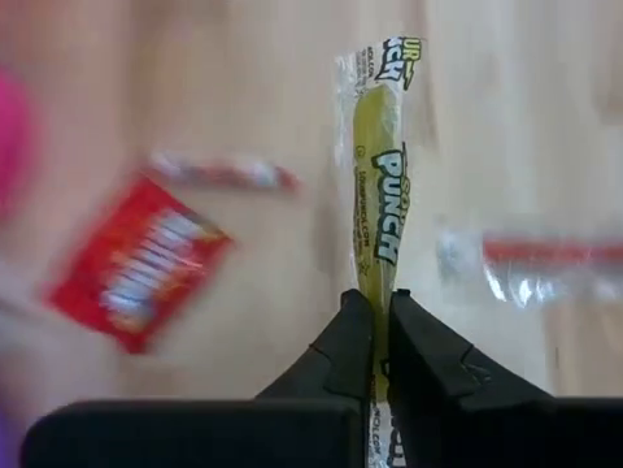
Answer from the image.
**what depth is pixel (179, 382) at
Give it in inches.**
8.3 in.

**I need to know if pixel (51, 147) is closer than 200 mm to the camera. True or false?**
false

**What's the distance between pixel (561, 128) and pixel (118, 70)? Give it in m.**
Close to 0.253 m.

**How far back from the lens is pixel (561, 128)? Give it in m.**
The depth is 0.215 m.

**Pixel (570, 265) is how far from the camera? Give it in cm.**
Close to 19.9 cm.

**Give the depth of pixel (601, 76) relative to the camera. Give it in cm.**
Its depth is about 21.8 cm.

